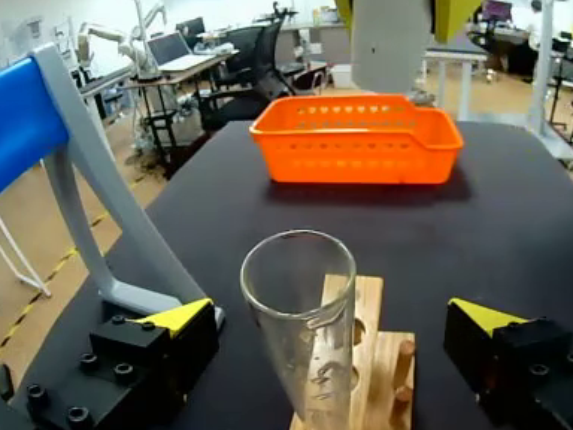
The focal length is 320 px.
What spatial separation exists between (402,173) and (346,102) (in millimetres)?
170

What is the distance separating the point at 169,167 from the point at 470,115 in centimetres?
243.5

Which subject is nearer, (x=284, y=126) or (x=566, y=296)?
(x=566, y=296)

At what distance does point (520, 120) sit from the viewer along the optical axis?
2012 mm

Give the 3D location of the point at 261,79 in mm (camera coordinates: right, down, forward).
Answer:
(-149, -733, 1624)

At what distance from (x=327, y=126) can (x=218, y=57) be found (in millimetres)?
1801

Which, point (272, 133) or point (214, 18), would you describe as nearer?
point (272, 133)

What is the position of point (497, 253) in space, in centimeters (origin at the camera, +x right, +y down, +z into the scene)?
(23.1, 4.7, 29.4)

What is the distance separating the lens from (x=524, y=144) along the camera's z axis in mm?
469

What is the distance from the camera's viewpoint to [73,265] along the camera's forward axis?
1.608 metres

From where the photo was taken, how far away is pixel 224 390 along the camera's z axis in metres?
0.236

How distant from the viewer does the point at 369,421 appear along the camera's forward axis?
0.597 ft

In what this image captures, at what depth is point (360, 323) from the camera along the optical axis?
0.582ft

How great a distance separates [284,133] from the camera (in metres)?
0.407

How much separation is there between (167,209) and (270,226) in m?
0.176

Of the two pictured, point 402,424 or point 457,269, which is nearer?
point 402,424

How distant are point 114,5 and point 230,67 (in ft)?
11.843

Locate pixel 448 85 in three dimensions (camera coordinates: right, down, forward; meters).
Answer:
(1.880, -1.510, 3.149)

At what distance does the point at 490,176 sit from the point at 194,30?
573.4 centimetres

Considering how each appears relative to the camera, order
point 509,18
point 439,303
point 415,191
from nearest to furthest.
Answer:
point 439,303 < point 415,191 < point 509,18

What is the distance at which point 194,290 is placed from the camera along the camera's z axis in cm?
26.7

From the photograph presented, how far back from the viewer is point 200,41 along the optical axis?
451.8cm

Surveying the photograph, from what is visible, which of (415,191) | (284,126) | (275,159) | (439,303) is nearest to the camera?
(439,303)
